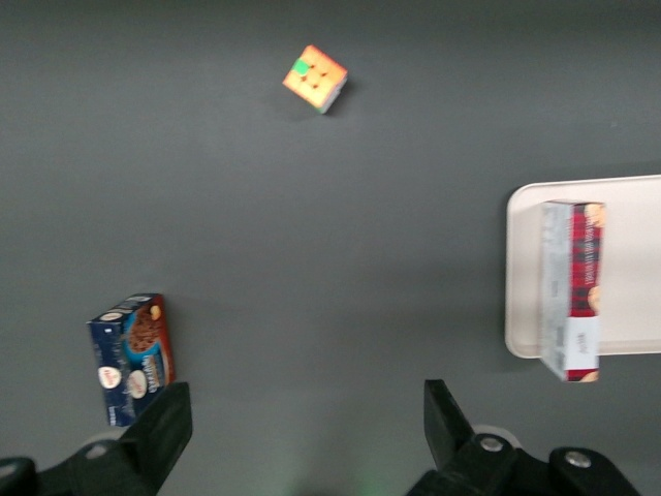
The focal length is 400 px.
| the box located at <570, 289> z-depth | 491 millimeters. |
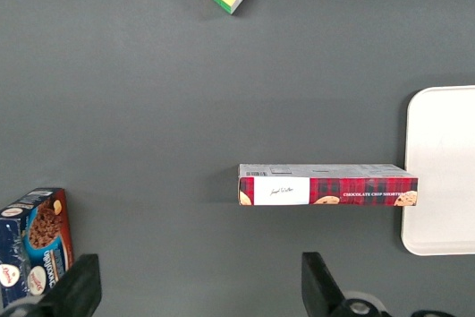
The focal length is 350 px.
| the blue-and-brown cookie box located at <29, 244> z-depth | 449 millimeters. |
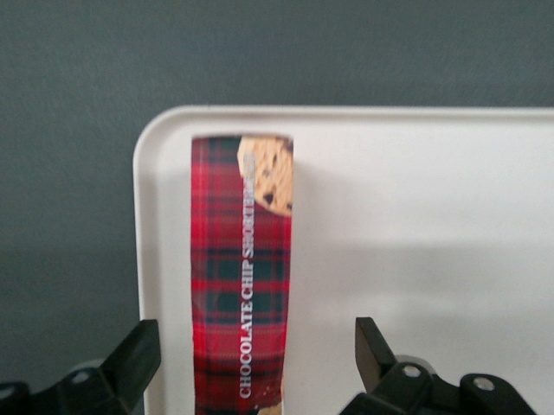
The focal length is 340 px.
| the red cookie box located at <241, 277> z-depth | 104 millimeters. |
